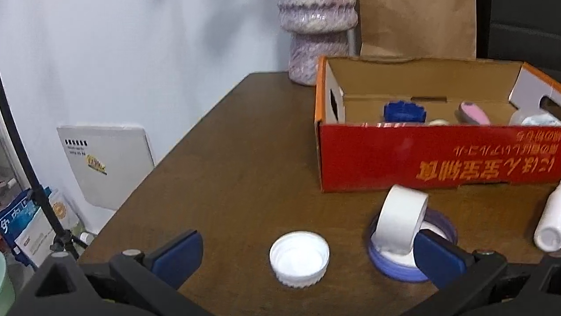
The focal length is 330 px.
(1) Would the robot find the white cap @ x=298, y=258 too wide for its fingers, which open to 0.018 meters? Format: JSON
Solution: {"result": true}
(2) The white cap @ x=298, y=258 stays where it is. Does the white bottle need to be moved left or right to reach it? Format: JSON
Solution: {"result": "left"}
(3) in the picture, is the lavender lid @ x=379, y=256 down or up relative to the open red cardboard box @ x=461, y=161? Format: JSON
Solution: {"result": "down"}
